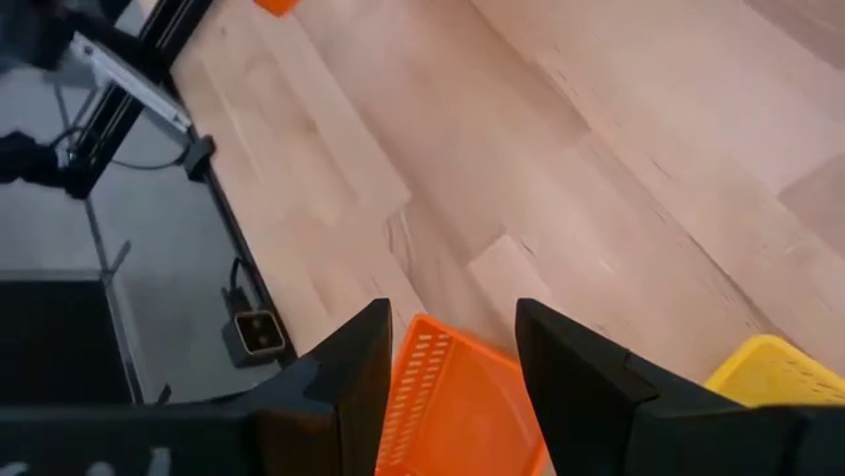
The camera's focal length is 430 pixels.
Operator: How far away from the fingertips is the orange basket located at [462, 430]?
Robot: 259 mm
Operator: am i left of the yellow basket located at [770, 376]
(Y/N)
Robot: Y
Operator: From what the wrist cam shows, up or down to be dead-on the yellow basket located at [770, 376]?
Robot: down
Operator: Depth estimate for the yellow basket located at [770, 376], please.
Robot: 237 mm
